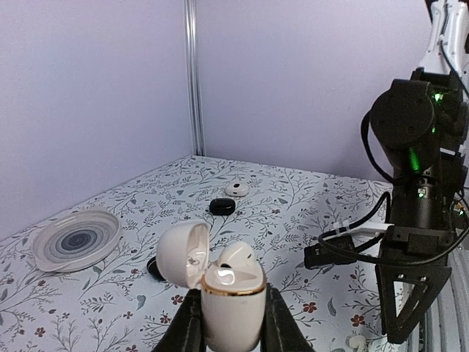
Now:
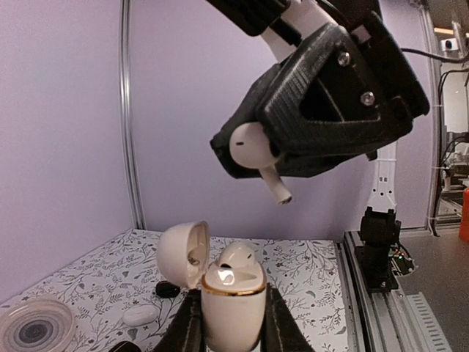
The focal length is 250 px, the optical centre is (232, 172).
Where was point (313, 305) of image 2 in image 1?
hidden
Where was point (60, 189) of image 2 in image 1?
[121, 108]
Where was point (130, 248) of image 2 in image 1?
[188, 171]
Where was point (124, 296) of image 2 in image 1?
[176, 212]
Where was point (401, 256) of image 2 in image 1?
[462, 211]
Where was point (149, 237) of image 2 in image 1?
[208, 162]
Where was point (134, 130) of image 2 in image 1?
[199, 57]
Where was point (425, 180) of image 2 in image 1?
out of view
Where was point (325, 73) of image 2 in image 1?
moved
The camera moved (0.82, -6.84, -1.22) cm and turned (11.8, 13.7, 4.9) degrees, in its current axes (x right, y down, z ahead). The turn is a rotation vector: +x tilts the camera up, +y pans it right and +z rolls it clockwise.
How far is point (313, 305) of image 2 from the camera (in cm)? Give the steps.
In image 1: hidden, so can't triangulate
Estimated depth: about 40.8 cm
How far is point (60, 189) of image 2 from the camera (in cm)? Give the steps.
In image 1: (121, 108)
Lens distortion: too large to triangulate
Estimated depth: about 58.3 cm
